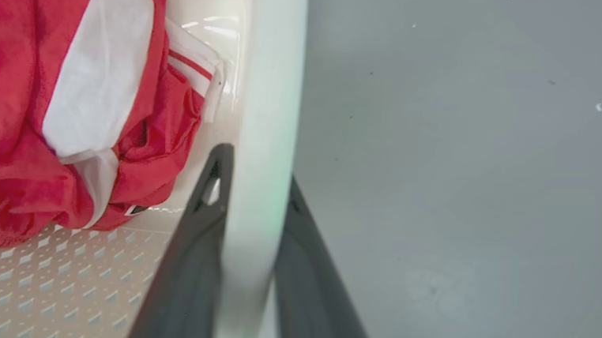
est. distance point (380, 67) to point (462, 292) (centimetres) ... 15.2
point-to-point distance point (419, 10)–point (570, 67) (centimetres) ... 8.7
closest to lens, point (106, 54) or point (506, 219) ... point (106, 54)
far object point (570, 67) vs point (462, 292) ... point (462, 292)
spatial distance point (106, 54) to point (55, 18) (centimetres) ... 3.2
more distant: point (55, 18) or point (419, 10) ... point (419, 10)
